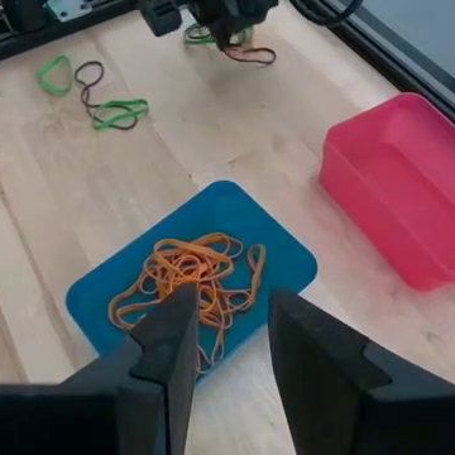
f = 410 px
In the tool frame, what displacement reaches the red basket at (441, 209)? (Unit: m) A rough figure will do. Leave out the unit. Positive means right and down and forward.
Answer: 0.25, 0.08, 0.32
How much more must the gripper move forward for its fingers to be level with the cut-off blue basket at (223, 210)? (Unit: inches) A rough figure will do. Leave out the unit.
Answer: 12
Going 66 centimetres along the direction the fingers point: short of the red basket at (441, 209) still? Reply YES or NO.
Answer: NO
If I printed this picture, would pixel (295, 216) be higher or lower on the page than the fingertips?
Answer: higher
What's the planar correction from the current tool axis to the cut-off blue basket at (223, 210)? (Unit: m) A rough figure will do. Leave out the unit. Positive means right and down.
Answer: 0.01, 0.07
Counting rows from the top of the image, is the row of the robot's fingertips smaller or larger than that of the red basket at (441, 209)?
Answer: larger
